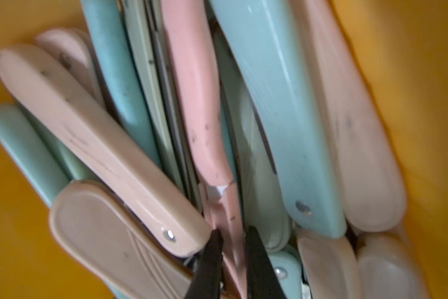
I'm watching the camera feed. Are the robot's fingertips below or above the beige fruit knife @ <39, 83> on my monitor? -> Below
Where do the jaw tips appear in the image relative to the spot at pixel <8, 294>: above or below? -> Above
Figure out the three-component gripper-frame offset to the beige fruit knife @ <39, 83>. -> Left 6.4 cm / up 6.9 cm / forward 0.4 cm
